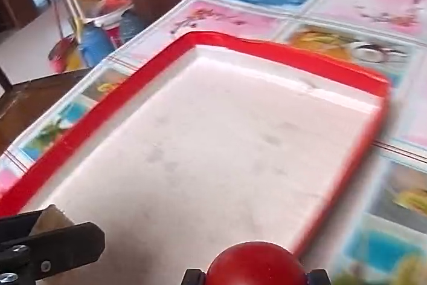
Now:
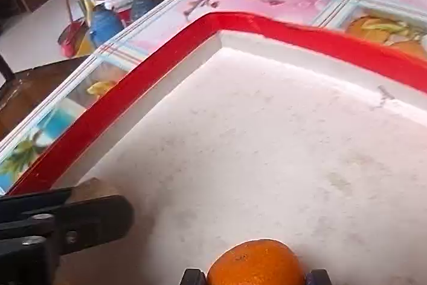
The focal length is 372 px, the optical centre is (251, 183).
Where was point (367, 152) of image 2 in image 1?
[293, 121]
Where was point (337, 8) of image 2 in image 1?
[287, 26]
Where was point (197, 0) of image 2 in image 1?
[179, 22]
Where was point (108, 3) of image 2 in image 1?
[97, 21]
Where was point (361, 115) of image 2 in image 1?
[292, 99]
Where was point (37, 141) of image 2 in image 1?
[60, 125]
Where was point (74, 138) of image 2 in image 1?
[92, 118]
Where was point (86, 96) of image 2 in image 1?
[97, 93]
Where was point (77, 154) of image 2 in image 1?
[94, 130]
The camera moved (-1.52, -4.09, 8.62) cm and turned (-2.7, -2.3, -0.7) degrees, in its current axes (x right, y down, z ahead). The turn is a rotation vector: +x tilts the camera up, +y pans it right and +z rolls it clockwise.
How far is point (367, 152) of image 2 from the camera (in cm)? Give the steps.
In image 1: (293, 121)
Lens distortion: too large to triangulate
Estimated depth ≈ 17.6 cm
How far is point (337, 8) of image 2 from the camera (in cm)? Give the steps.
In image 1: (287, 26)
Lens distortion: too large to triangulate
Estimated depth ≈ 26.5 cm
